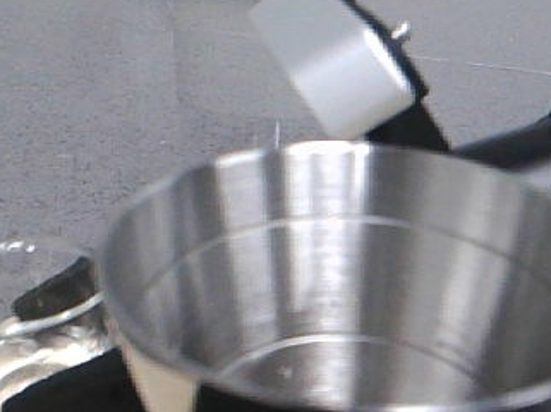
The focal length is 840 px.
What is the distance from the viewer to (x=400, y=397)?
116 millimetres

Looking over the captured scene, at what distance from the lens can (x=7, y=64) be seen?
25.31 inches

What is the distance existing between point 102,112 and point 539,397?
21.04 inches

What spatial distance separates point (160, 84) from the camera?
2.058 feet

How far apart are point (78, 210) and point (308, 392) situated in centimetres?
34.7

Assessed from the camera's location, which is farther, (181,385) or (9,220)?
(9,220)

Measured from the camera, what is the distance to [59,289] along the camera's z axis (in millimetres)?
260

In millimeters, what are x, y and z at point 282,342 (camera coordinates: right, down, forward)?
(1, 20, 125)

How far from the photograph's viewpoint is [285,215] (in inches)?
4.70

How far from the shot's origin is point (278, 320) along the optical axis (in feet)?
0.41

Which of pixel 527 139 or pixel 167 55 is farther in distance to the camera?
pixel 167 55

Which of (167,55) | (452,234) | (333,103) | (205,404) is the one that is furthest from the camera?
(167,55)

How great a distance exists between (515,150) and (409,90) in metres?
0.06

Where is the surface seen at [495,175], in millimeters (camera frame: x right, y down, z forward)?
(30, -4, 112)

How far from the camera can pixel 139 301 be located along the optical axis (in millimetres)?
99

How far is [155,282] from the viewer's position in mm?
105

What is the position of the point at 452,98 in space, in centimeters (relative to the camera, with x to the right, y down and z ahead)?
(13.5, -8.2, 64.0)

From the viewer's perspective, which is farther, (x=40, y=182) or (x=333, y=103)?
(x=40, y=182)

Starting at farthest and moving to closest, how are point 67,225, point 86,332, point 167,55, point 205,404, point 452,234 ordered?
point 167,55 → point 67,225 → point 86,332 → point 452,234 → point 205,404

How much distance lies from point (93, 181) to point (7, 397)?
0.25 m

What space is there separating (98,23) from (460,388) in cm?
67.8

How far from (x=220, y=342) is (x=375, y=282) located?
0.96 inches

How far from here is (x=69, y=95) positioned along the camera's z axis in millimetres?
596
